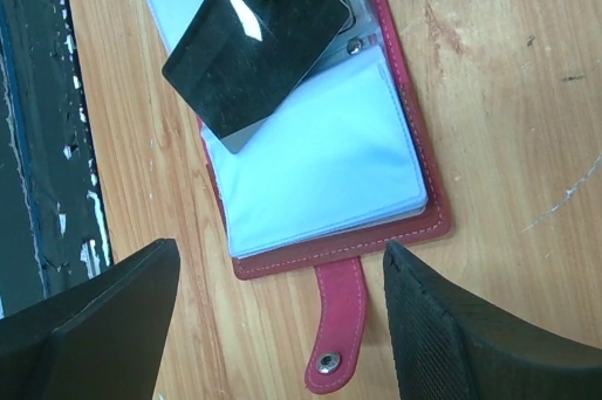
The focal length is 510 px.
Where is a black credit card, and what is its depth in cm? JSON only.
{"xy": [253, 42], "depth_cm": 20.3}
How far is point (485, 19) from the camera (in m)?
0.176
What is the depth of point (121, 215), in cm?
28.1
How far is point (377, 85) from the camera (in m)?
0.189
